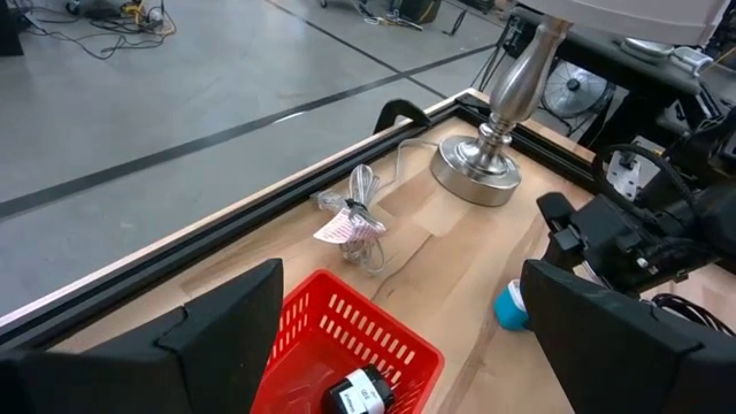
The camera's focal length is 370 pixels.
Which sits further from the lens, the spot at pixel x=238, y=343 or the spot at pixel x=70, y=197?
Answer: the spot at pixel x=70, y=197
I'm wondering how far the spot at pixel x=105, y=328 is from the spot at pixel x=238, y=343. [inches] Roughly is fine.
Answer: 10 in
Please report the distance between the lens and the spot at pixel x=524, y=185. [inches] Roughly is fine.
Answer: 25 in
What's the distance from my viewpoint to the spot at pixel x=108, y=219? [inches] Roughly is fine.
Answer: 53 in
